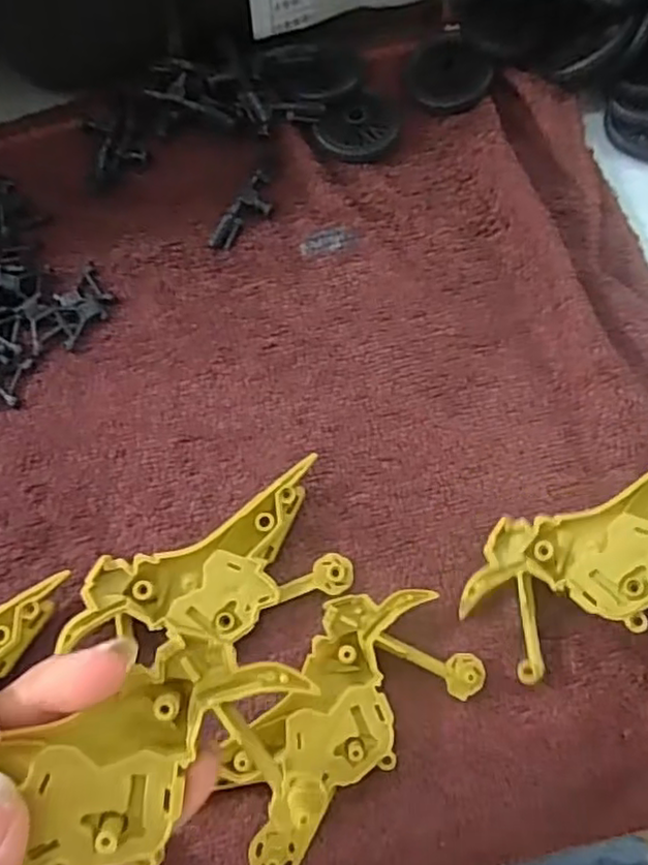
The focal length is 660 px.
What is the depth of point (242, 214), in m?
0.269
